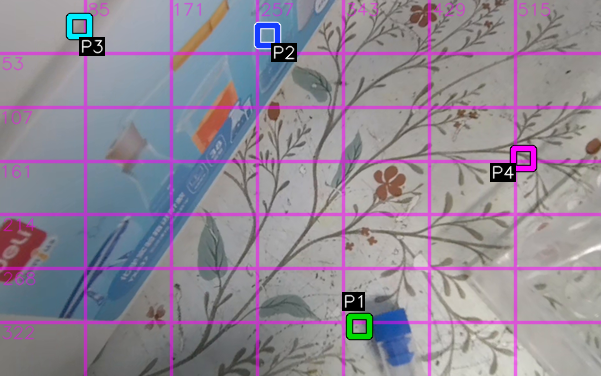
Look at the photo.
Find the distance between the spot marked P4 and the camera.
199 mm.
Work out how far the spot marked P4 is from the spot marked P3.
187 mm.
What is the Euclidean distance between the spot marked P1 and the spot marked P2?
119 mm.
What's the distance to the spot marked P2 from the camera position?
169 mm.
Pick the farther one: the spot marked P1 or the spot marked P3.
The spot marked P1.
